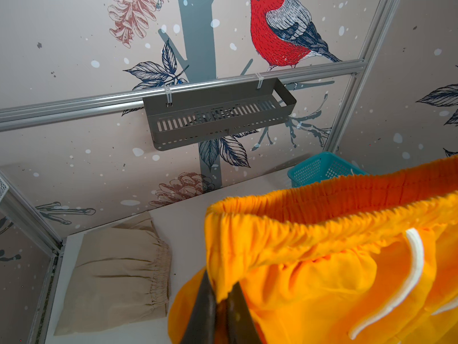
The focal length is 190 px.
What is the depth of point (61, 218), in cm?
64.7
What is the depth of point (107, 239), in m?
0.601
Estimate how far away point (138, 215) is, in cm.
73.2
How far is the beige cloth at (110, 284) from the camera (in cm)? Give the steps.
Real size ≈ 27.3 cm
Edge pixels: (98, 230), (119, 325)
Apparent size = √((119 - 98)² + (325 - 230)²) = 97 px
Distance from the camera = focal length · real size / apparent size = 190 · 27.3 / 97 = 53.5 cm
